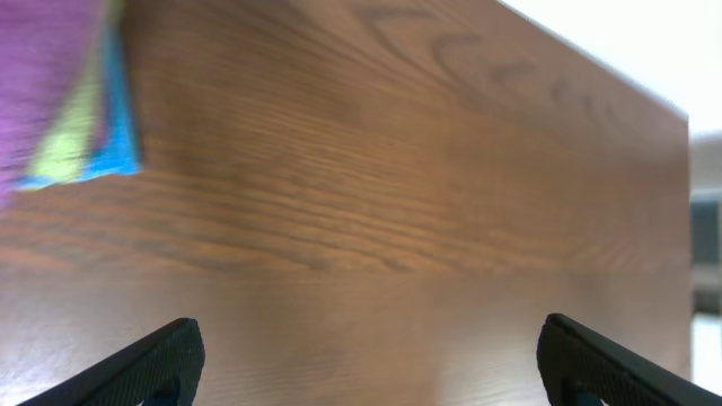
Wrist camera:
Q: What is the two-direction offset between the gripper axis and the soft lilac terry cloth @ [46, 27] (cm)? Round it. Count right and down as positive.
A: (-20, -7)
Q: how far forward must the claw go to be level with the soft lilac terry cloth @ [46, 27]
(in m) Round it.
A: 0.18
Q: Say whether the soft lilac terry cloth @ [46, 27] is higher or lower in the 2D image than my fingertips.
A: higher
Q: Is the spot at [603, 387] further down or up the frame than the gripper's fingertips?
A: down
